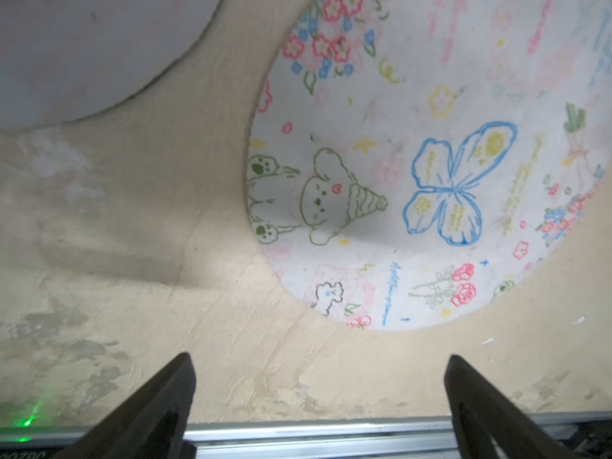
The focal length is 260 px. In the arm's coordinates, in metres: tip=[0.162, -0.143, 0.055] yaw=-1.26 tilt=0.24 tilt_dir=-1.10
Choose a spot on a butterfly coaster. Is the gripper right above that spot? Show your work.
Butterfly coaster: at (447, 179)
Where the gripper would land: (312, 291)
Error right in the image ≈ 0.067 m
Error up in the image ≈ 0.052 m
Image right, in the arm's axes = (cos(yaw), sin(yaw)) = (cos(-1.26), sin(-1.26)) = (0.306, -0.952)
Image up, in the arm's axes = (-sin(yaw), cos(yaw)) = (0.952, 0.306)
Move = error right * image right + error up * image up = 0.067 * (0.306, -0.952) + 0.052 * (0.952, 0.306) = (0.070, -0.048) m
New position = tip + move = (0.162, -0.143) + (0.070, -0.048) = (0.232, -0.191) m
Length of the move = sqrt(0.070^2 + (-0.048)^2) = 0.085 m
Lined up (within 0.02 m)? 0.085 >= 0.02, so no
